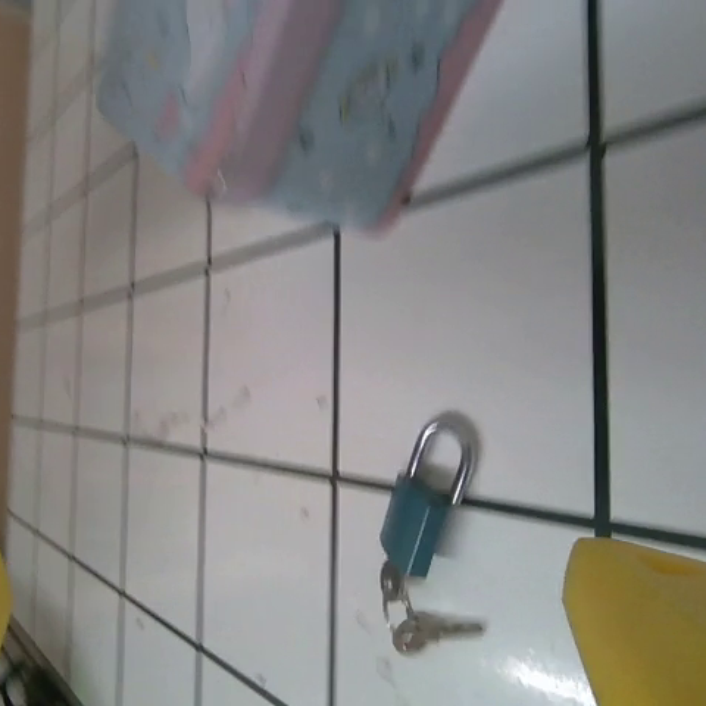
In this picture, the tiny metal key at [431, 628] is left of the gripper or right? right
